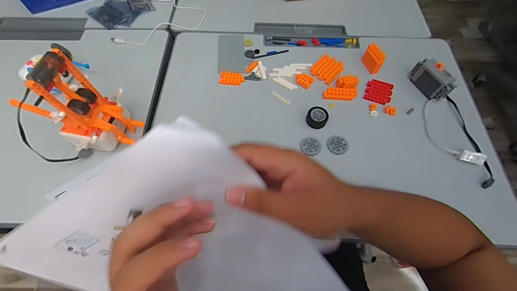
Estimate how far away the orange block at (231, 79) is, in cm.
55.5
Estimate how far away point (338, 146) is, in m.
0.473
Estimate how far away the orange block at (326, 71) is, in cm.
56.4
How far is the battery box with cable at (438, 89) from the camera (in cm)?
47.2
